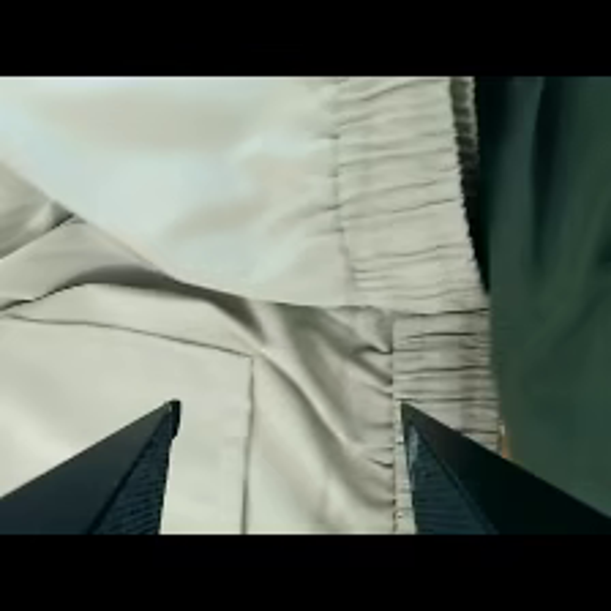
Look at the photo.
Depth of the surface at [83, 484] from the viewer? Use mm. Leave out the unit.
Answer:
117
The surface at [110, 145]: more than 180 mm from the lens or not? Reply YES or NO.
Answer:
YES
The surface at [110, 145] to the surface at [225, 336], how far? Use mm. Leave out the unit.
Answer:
114
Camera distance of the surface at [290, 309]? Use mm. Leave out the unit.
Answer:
326
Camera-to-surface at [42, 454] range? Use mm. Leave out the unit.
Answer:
368
